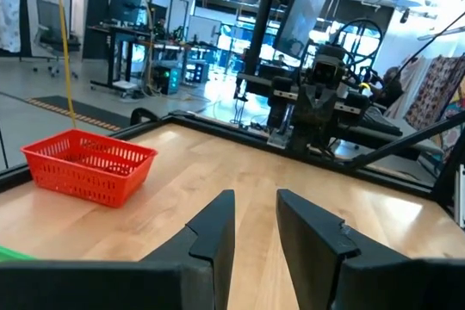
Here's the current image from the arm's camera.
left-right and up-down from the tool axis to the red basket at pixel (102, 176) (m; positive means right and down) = -0.172, 0.088
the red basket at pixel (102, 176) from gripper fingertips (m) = 0.299
